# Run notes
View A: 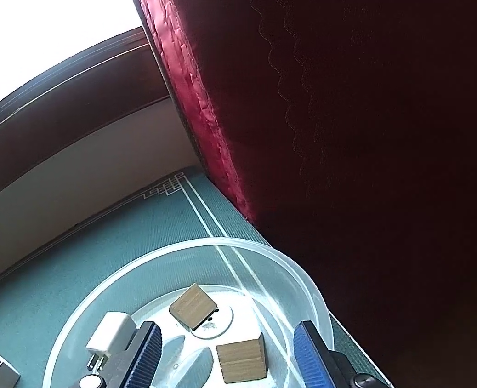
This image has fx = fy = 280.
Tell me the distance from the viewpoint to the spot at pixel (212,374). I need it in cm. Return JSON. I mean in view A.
{"result_cm": 16.6}
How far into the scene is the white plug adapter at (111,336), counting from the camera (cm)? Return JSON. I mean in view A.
{"result_cm": 19.4}
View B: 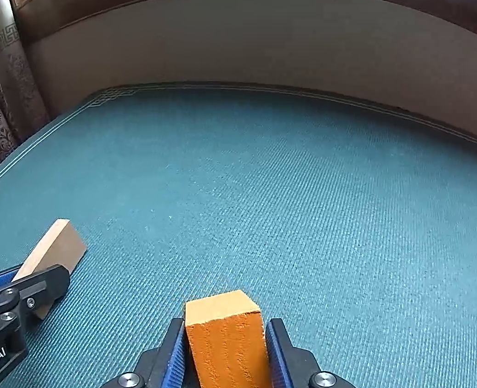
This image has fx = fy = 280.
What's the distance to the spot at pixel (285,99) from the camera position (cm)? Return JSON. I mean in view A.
{"result_cm": 27.9}
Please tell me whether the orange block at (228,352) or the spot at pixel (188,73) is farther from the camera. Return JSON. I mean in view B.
{"result": "spot at pixel (188,73)"}
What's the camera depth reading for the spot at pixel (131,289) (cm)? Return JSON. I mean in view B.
{"result_cm": 14.7}
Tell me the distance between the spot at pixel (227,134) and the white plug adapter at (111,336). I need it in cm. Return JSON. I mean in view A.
{"result_cm": 22.0}
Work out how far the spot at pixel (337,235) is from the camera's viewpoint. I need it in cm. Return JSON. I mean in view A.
{"result_cm": 35.7}
